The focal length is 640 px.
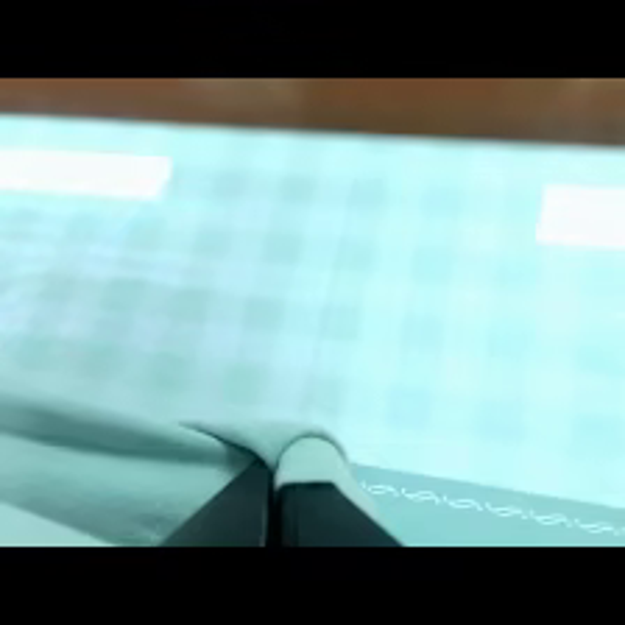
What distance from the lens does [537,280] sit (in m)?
0.623

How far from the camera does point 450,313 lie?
0.624 m

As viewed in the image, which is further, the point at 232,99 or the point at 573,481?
the point at 232,99

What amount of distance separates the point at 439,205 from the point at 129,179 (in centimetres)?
35.7

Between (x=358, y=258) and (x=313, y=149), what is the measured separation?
0.515ft

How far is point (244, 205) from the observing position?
718mm

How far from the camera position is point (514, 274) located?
2.064 feet

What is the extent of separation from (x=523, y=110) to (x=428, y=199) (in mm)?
132

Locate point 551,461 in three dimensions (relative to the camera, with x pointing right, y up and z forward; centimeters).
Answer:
(24.1, -9.9, 55.2)

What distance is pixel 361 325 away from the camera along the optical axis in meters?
0.629

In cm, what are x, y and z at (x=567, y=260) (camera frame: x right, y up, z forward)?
(28.9, 8.4, 62.5)

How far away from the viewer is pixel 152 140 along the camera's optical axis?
30.40 inches

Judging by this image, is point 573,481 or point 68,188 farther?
point 68,188

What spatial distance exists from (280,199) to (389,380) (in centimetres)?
24.7

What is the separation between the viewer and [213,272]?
0.684m

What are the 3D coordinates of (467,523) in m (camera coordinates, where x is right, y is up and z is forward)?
(0.167, -0.150, 0.545)

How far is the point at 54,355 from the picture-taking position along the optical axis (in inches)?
26.54

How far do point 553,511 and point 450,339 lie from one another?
17.5 cm

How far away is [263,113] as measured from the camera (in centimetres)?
75.2

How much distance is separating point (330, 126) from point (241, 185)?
0.408 feet
